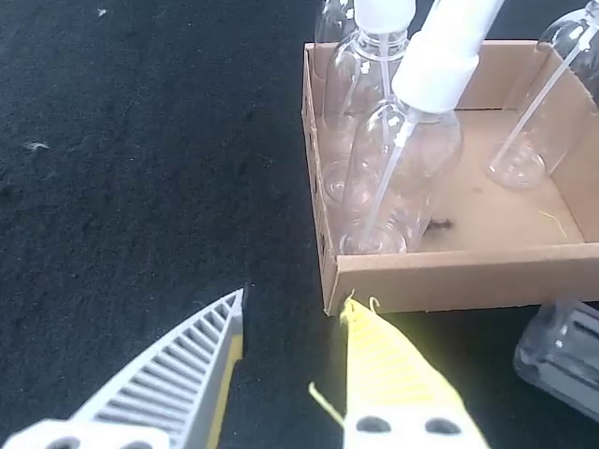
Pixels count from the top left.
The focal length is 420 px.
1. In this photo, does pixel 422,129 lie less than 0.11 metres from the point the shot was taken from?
no
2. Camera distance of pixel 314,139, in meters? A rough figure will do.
~0.21 metres
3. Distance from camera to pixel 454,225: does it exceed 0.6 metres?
no
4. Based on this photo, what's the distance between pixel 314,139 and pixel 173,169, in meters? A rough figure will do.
~0.10 metres
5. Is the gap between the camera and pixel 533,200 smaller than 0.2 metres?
no
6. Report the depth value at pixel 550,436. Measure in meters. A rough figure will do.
~0.19 metres
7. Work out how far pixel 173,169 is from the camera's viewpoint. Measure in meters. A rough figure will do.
~0.27 metres
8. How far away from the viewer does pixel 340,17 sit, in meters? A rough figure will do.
~0.20 metres
